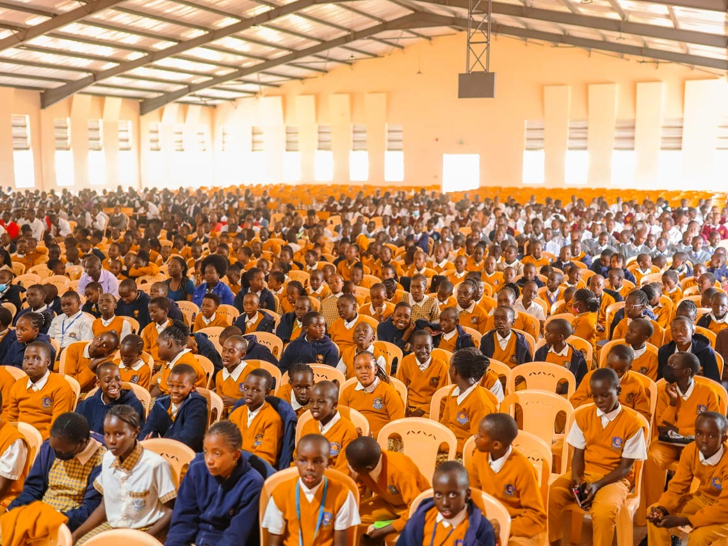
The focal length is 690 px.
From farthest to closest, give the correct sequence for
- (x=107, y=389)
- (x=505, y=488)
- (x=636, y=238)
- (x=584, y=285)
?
(x=636, y=238)
(x=584, y=285)
(x=107, y=389)
(x=505, y=488)

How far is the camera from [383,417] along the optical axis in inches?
197

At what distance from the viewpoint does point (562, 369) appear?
558 centimetres

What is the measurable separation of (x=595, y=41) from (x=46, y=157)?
1923 centimetres

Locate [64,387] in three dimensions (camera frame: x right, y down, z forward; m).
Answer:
(-2.19, 0.84, 5.03)

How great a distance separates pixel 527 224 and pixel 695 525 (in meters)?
10.3

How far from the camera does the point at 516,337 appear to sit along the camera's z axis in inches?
251

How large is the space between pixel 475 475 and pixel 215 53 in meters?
22.5

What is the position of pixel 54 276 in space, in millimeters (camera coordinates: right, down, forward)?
(-4131, 51, 9155)

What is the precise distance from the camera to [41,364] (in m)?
4.99

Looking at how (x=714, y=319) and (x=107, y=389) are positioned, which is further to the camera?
(x=714, y=319)

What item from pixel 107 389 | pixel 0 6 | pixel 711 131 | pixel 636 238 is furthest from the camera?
pixel 711 131

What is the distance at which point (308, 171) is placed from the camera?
31961 millimetres

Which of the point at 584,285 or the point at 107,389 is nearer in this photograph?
the point at 107,389

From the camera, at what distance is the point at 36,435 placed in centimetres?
425

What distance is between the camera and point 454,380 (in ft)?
16.4

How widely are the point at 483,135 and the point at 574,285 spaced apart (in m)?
20.8

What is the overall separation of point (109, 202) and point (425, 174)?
13931 millimetres

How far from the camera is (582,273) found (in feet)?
32.2

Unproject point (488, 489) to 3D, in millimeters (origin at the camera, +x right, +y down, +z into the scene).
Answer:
(690, 1200, 3821)

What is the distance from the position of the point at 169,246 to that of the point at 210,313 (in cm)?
501

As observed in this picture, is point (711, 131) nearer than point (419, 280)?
No

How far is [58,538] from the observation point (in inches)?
124
